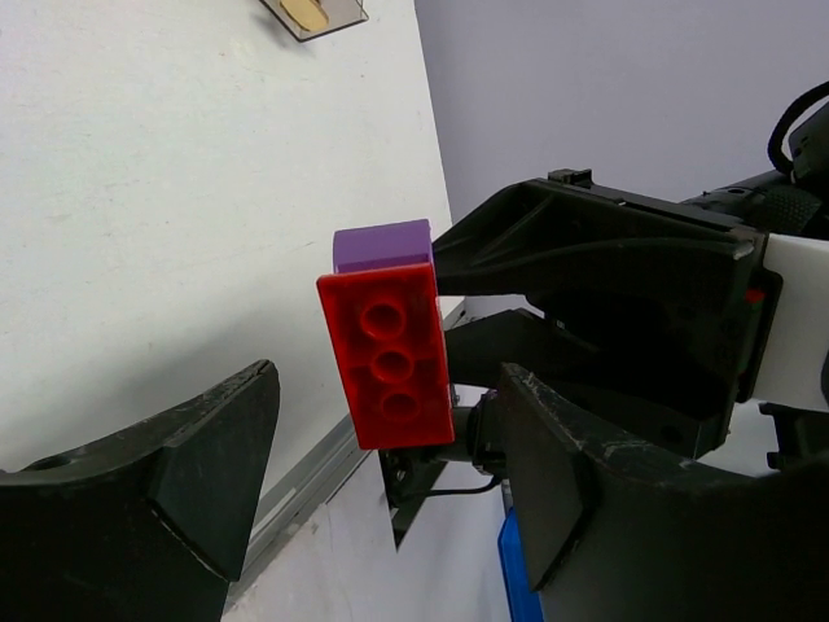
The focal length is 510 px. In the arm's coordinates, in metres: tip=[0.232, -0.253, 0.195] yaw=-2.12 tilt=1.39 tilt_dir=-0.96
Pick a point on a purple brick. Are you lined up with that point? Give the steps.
Purple brick: pixel (395, 245)
Spot straight below the gripper: (374, 373)
Error right in the image ≈ 0.000 m
Error up in the image ≈ 0.040 m
Image right, in the arm's axes = (cos(yaw), sin(yaw)) = (cos(-2.12), sin(-2.12)) = (-0.522, -0.853)
Image up, in the arm's axes = (-sin(yaw), cos(yaw)) = (0.853, -0.522)
Move = error right × image right + error up × image up = 0.000 × (-0.522, -0.853) + 0.040 × (0.853, -0.522) = (0.034, -0.021) m
Goal = tip + move = (0.232, -0.253) + (0.034, -0.021) = (0.266, -0.274) m
Length of the move = √(0.034² + (-0.021)²) = 0.040 m
Lined up (within 0.02 m)? 0.040 ≥ 0.02, so no
